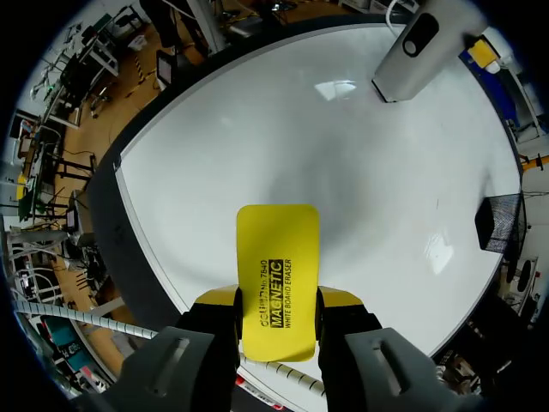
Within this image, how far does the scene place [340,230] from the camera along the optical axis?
171mm

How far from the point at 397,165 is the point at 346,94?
0.338 feet

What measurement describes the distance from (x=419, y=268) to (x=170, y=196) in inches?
12.19

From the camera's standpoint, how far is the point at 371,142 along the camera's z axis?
0.172 m

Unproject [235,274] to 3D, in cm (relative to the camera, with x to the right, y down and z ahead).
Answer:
(-4.5, 6.6, 17.5)

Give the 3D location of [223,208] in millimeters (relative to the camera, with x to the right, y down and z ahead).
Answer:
(-56, -2, 178)

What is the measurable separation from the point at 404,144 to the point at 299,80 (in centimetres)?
14.9

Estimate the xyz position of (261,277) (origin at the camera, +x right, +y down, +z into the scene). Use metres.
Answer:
(-0.010, 0.036, 0.092)

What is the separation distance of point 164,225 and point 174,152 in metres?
0.088

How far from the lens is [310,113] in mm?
176

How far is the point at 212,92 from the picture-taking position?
0.604ft

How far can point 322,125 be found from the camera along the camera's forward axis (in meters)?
0.175

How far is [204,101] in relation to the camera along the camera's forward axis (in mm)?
184

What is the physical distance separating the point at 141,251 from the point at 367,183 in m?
0.285

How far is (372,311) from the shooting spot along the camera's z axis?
0.166 m

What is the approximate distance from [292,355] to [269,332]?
23 millimetres

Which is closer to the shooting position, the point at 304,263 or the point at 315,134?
the point at 304,263

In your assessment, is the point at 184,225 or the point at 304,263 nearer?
the point at 304,263

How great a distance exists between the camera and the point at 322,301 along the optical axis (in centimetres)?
8.4

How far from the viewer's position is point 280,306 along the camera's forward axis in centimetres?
9.0

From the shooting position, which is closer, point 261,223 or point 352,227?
point 261,223
